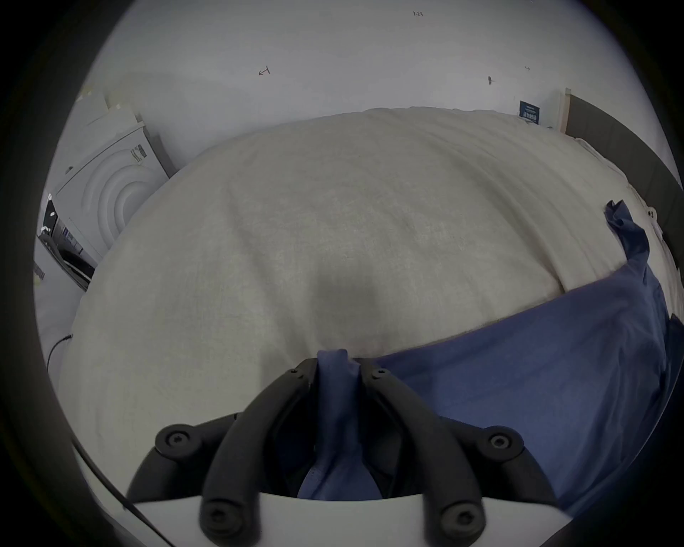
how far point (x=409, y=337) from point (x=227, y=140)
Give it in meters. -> Around 1.010 m.
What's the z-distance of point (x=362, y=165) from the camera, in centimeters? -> Point (x=362, y=165) sits about 22.7 cm away.
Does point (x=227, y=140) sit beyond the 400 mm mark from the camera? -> Yes.
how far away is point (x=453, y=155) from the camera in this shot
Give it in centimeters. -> 22.7 cm or so.
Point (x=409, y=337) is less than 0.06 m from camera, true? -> No.
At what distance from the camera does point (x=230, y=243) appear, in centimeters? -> The depth is 17.7 cm.
